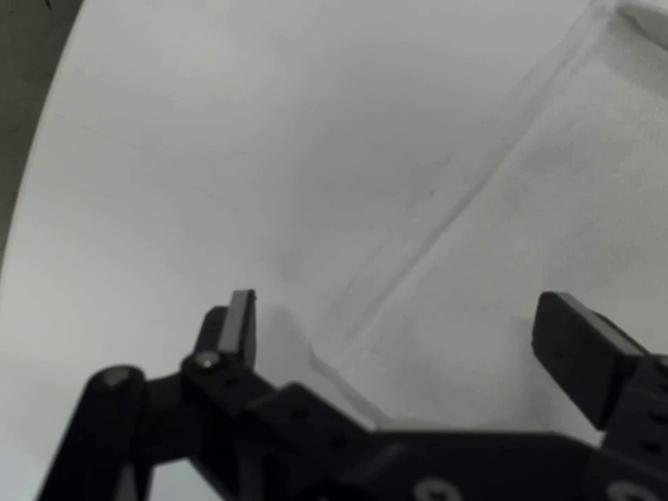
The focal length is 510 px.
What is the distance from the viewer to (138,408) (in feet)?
0.311

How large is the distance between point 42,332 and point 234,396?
0.404 feet

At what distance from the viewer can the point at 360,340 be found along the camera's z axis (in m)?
0.178

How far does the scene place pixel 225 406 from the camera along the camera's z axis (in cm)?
9.9

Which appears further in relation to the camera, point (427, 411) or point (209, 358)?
point (427, 411)

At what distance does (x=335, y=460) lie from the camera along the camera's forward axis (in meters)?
0.081

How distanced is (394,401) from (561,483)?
3.65 inches

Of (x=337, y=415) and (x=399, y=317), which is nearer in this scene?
(x=337, y=415)

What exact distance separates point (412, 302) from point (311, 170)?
2.24 inches

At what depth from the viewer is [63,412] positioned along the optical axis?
186mm

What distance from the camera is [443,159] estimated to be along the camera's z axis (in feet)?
0.572

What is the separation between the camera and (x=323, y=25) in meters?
0.175

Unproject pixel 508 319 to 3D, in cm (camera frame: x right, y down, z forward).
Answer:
(5.7, 2.3, 17.4)

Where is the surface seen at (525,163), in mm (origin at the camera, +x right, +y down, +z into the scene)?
(62, -29, 172)

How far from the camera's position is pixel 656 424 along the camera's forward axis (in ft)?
0.312

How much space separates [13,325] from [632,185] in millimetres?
223

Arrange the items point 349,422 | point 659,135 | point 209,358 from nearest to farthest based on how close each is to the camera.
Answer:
point 349,422 < point 209,358 < point 659,135

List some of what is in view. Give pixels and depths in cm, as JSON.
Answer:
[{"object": "towel", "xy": [602, 222], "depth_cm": 17.1}]
